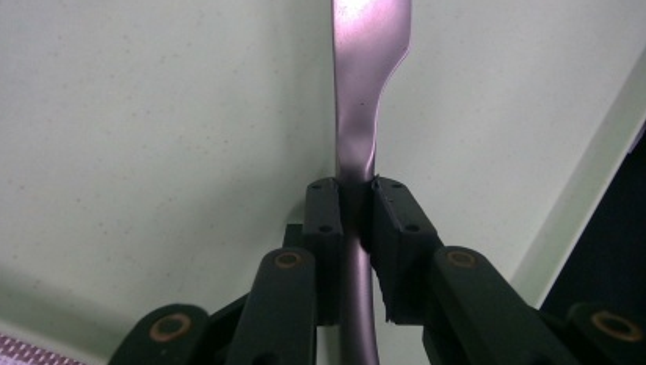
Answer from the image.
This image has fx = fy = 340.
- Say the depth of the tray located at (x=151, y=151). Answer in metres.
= 0.104
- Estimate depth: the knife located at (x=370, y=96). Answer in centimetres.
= 8.9
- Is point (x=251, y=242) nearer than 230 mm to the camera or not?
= Yes
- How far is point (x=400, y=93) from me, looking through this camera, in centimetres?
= 13.2
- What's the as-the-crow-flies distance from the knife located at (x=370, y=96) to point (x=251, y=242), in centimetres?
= 6.4
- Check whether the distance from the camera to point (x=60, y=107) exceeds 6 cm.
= Yes
